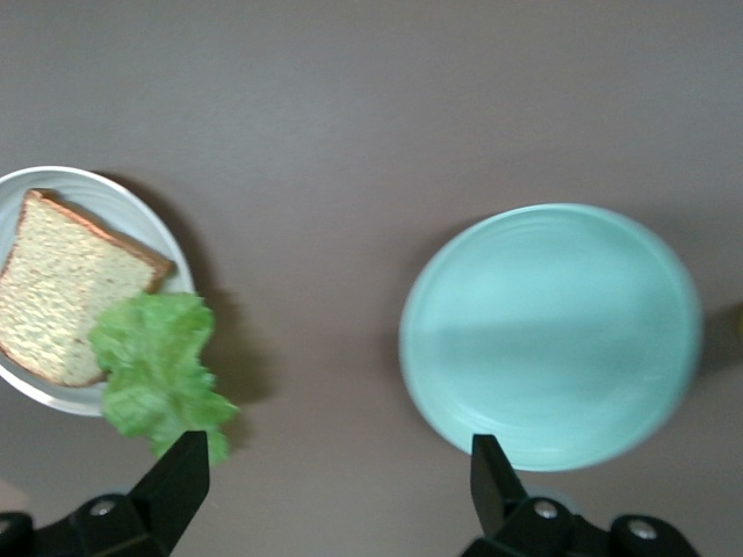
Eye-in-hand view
Input: Depth of the mint-green plate @ x=552, y=337 from the viewer? Use centimeters.
Output: About 33.3 centimeters from the camera.
Input: Sideways distance, fingertips to the mint-green plate @ x=552, y=337? Use centimeters.
Output: Probably 14.4 centimeters right.
Input: by how far is the toast @ x=64, y=304 above or below the gripper axis in the wrist cam image
Use centimeters.
Output: Moving 1.9 centimeters up aligns it.
Input: Forward gap along the tool axis between gripper tips and the toast @ x=64, y=304? Use centimeters.
Output: Approx. 19.4 centimeters.
Input: how far do the fingers have to go forward to get to the leaf @ x=158, y=371
Use centimeters.
Output: Close to 17.3 centimeters.
Input: distance left right from fingers to the toast @ x=64, y=304? Use centimeters.
Output: Just about 23.3 centimeters left.
